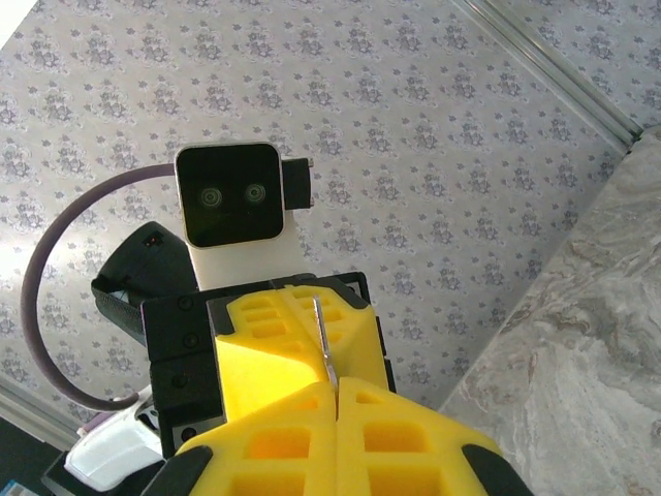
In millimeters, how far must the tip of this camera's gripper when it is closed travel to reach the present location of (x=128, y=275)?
186

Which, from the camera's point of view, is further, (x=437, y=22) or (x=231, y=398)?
(x=437, y=22)

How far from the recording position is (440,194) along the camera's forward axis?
0.703m

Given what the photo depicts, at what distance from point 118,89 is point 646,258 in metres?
0.804

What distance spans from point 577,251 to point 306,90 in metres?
0.508

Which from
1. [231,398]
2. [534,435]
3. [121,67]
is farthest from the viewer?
[121,67]

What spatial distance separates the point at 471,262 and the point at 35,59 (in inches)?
31.15

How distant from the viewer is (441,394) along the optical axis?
731 millimetres

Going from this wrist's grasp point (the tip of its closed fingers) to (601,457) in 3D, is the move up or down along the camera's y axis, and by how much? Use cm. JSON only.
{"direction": "down", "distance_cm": 17.6}

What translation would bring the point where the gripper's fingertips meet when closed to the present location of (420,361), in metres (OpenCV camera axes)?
(0.157, 0.168, 0.629)

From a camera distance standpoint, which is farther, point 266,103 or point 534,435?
point 266,103

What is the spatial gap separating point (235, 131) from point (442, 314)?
1.561ft

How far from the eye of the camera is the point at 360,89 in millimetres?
679

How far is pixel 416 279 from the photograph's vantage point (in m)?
0.710

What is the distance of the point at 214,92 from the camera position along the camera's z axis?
65.8 centimetres

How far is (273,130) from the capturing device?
0.671 meters

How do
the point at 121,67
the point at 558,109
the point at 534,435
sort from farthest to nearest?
1. the point at 558,109
2. the point at 121,67
3. the point at 534,435

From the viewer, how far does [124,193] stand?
65.2 cm

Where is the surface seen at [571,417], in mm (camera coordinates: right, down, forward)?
(274, 195, 458)

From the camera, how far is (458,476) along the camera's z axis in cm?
5.6

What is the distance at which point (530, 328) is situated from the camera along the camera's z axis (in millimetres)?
614

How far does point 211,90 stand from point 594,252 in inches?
25.53

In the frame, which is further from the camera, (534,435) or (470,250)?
(470,250)

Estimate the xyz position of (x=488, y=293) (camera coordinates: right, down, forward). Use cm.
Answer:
(27.9, 8.4, 72.3)

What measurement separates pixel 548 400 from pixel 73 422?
750 mm

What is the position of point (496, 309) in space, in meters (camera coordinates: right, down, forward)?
(0.296, 0.112, 0.727)

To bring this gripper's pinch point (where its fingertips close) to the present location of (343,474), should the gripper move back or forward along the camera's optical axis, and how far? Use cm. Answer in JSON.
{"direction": "back", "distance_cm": 3.6}
